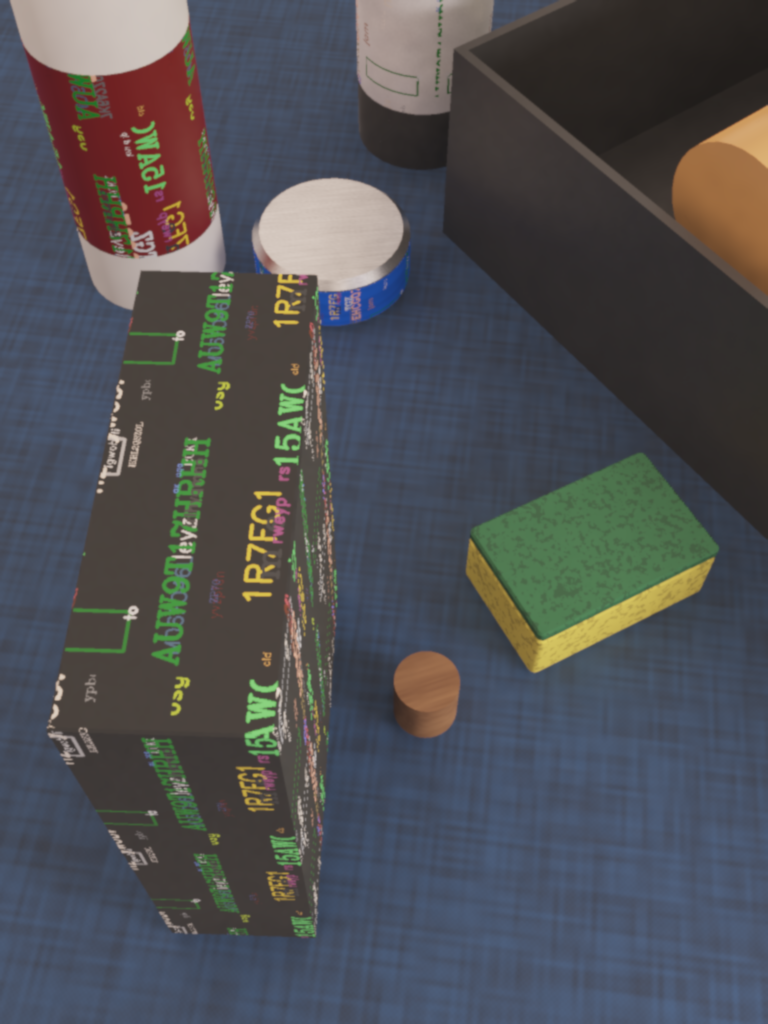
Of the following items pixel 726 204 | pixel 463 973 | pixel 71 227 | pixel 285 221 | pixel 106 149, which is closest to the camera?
pixel 463 973

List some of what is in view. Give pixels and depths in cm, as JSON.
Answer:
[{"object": "box", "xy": [210, 606], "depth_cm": 30.2}, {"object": "can", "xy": [337, 246], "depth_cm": 61.2}]

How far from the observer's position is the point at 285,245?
0.61 metres

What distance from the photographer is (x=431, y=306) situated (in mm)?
637

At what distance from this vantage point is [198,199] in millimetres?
591

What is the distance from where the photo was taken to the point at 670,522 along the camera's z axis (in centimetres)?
51.5

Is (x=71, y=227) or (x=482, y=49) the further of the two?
(x=71, y=227)

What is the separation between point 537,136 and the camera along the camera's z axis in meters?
0.55

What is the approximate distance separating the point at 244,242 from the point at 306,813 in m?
0.38

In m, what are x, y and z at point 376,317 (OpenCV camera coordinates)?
(-0.004, -0.106, 0.632)

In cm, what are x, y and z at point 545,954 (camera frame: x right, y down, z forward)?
(6.3, 17.2, 45.1)

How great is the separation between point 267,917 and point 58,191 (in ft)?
1.48

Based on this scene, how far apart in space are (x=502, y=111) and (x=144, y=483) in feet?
1.07

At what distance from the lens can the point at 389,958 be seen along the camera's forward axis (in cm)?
45.0

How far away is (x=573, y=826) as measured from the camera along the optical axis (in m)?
0.48

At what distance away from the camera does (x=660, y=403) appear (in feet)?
1.88

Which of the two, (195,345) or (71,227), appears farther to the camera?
(71,227)

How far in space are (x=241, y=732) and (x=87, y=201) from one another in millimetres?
376
